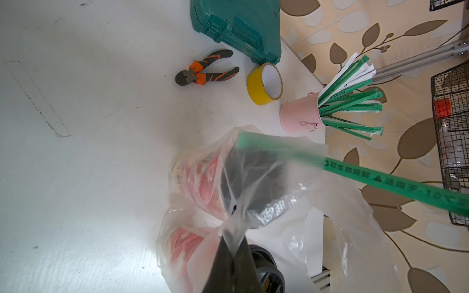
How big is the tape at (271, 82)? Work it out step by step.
Actual size ≈ 9.9 cm
Opposite edges: (247, 90), (281, 77)
Apparent size = √((281 - 247)² + (90 - 77)²) = 36 px
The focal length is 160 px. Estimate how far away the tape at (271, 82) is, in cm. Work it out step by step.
Depth = focal length × actual size / apparent size = 160 × 9.9 / 36 = 44.0 cm
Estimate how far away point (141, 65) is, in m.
0.27
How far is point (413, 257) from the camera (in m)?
0.49
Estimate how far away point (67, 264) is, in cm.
19.8
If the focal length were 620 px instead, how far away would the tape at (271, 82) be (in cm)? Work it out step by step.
Depth = focal length × actual size / apparent size = 620 × 9.9 / 36 = 170.5 cm
